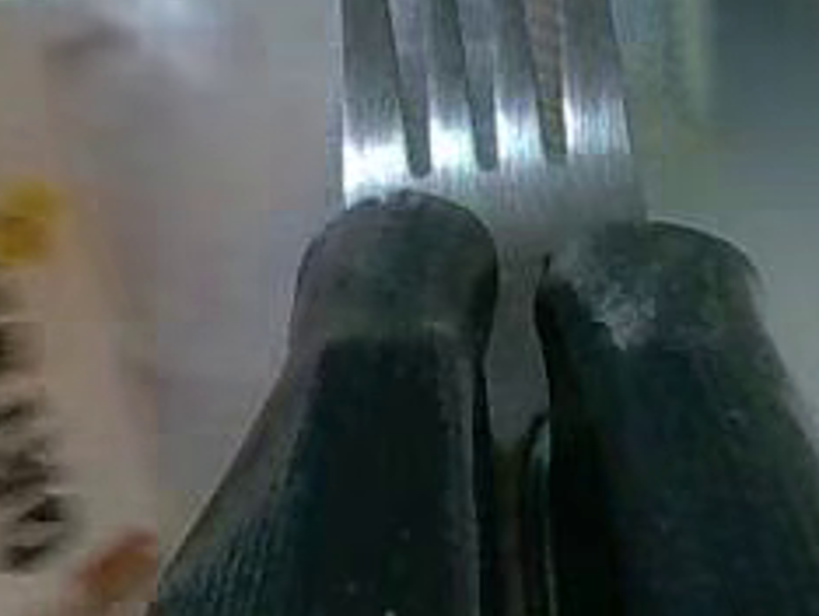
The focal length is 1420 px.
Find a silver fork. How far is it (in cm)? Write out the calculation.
Position in the image: (533, 155)
Edge pixels: (343, 121), (620, 78)
Span in pixels = √((620 - 343)² + (121 - 78)²) = 280 px
Physical span ≈ 2.4 cm
Distance from the camera = focal length × physical span / span in pixels = 1420 × 2.4 / 280 = 12.2 cm
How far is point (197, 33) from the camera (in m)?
0.200
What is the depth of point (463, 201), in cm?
11.1
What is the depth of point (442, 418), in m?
0.071
